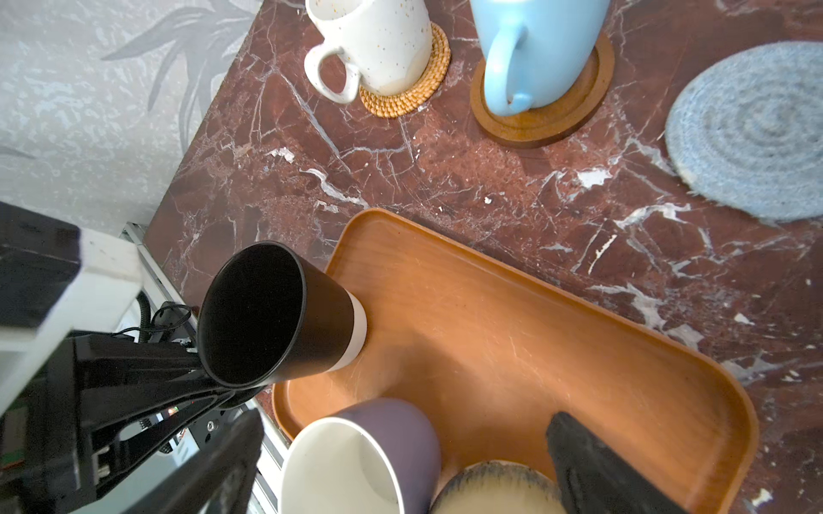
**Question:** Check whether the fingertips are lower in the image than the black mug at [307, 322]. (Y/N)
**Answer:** Y

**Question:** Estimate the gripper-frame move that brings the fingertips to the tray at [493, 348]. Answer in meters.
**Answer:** right 0.074 meters, down 0.073 meters, forward 0.110 meters

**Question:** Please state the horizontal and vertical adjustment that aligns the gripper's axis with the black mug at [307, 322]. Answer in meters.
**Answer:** left 0.054 meters, down 0.023 meters

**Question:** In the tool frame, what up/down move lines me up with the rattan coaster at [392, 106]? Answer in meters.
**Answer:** up 0.084 meters

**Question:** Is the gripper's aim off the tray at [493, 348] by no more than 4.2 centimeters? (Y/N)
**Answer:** N

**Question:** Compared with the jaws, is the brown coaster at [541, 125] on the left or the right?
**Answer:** right

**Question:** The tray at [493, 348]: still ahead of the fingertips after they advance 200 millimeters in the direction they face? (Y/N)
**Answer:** N

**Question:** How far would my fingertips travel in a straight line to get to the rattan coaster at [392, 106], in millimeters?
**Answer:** 296 millimeters

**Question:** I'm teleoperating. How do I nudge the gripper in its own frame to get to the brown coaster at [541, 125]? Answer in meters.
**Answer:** right 0.118 meters, up 0.072 meters, forward 0.193 meters

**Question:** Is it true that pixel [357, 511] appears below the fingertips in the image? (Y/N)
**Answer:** Y

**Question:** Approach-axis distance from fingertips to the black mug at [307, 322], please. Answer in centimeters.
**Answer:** 7.9 centimeters

